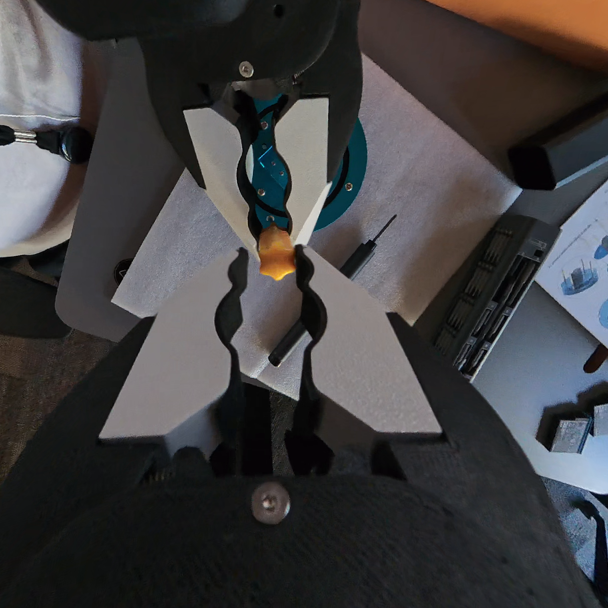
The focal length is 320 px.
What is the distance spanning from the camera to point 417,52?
27.0cm

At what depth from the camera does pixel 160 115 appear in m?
0.137

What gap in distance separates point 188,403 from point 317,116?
0.129 m

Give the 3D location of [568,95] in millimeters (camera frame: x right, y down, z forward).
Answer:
(238, -192, 302)

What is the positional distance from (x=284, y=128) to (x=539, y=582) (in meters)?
0.155

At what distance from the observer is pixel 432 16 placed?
261 mm

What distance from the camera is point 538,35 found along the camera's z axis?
0.866 feet

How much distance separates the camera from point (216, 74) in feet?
0.399

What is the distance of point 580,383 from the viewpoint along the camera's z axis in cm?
43.1

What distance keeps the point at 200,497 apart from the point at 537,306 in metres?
0.427

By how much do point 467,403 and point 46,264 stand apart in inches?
20.53

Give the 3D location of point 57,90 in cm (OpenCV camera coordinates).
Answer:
(-20.9, -18.0, 23.9)

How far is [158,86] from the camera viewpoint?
128mm

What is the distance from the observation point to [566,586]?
2.04 inches

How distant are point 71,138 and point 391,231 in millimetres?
305

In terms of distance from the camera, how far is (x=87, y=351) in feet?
3.494

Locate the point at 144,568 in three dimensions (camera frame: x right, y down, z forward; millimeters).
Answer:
(-22, 35, 45)

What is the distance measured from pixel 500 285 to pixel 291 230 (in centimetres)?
24.3
